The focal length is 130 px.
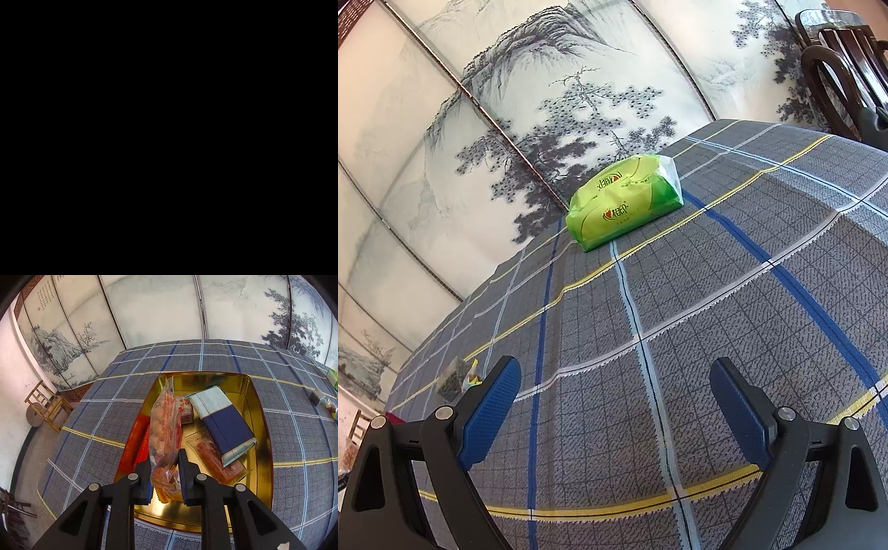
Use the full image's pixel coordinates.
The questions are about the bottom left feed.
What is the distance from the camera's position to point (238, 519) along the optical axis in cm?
4.2

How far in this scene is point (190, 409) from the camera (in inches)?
8.06

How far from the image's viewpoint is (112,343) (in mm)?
718

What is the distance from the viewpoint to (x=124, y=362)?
457 mm

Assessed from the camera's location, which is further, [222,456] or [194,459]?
[194,459]

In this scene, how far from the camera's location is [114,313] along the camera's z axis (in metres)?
0.525

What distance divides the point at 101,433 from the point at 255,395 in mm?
297

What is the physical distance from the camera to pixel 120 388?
13.31 inches

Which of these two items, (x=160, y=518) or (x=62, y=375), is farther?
(x=62, y=375)

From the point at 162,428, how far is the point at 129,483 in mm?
43

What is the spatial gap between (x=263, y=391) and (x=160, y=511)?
30.0 centimetres

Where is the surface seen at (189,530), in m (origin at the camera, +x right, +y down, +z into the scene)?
(0.025, 0.127, 0.106)

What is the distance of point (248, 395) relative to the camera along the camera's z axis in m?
0.205

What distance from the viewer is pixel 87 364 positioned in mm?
964

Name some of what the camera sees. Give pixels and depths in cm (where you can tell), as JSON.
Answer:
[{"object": "plaid tablecloth", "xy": [84, 423], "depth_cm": 28.3}, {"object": "clear orange-printed snack bag", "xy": [166, 427]}, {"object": "small red-labelled block", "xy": [186, 410], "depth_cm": 20.5}, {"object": "flat reddish packet", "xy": [217, 461], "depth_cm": 15.0}, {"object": "gold tin", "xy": [262, 423], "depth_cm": 14.2}, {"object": "blue-and-pale-blue packet", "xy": [224, 423], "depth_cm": 16.2}]

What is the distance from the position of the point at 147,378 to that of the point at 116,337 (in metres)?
0.600

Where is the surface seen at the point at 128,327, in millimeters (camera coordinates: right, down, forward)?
(-233, -534, 605)
